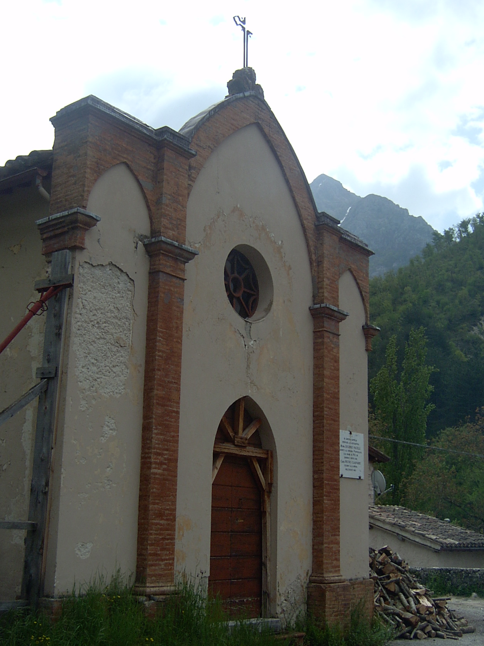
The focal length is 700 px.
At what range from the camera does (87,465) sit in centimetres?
708

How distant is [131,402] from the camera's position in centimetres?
771

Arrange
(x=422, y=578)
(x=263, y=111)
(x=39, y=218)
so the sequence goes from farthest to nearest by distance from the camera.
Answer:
(x=422, y=578)
(x=263, y=111)
(x=39, y=218)

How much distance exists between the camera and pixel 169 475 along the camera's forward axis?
7797 mm

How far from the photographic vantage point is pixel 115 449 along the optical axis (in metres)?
7.40

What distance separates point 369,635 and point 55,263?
691 cm

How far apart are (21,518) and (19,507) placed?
0.42 feet

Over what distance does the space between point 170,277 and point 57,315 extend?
153 centimetres

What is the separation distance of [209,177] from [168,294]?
2140 millimetres

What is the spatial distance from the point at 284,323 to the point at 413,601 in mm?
5745

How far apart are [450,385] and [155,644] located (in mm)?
50297

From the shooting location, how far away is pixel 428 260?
65.0 meters

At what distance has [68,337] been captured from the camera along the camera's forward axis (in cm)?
718

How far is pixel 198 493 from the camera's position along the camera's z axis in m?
8.35

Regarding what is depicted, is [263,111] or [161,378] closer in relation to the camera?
[161,378]

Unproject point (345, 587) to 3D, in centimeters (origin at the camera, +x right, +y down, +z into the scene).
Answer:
(152, 388, 1030)

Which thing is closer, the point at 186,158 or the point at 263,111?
the point at 186,158

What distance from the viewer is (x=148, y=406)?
25.6 feet

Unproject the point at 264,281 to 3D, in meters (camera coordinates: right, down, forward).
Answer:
(0.33, -0.61, 10.46)

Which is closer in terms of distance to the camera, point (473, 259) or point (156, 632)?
point (156, 632)

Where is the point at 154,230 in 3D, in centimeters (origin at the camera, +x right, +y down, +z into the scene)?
(-104, -109, 830)

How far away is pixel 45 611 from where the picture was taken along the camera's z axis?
6423 mm

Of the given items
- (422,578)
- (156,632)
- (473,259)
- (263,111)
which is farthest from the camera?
(473,259)
